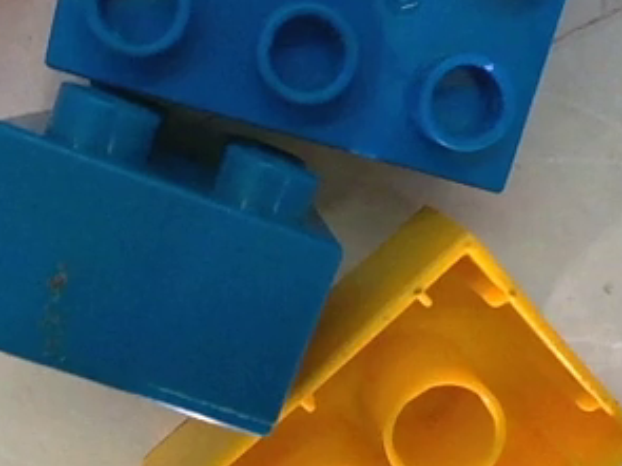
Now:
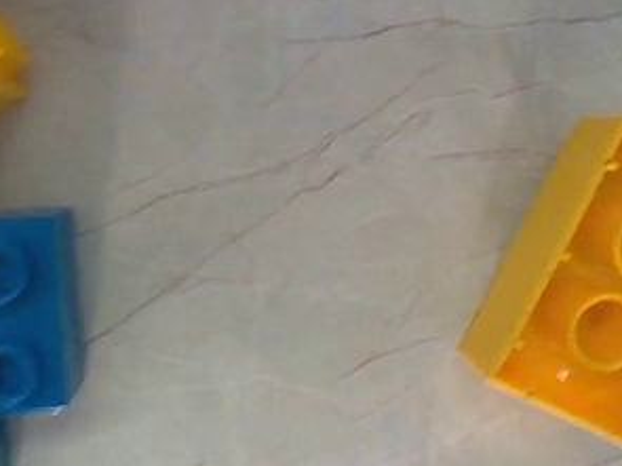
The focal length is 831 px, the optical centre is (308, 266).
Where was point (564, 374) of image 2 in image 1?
out of view
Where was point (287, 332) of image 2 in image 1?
out of view
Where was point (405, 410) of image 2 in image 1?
out of view
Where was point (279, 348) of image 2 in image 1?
out of view
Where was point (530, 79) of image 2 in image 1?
out of view
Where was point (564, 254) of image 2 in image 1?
out of view
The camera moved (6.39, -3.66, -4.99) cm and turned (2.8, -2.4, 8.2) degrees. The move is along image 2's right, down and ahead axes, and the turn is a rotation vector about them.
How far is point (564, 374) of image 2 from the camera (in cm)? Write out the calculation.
Same point in image 1: out of view, so can't triangulate
Depth ≈ 14.0 cm
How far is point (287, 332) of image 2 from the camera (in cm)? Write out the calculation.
Same point in image 1: out of view, so can't triangulate
Depth ≈ 15.4 cm
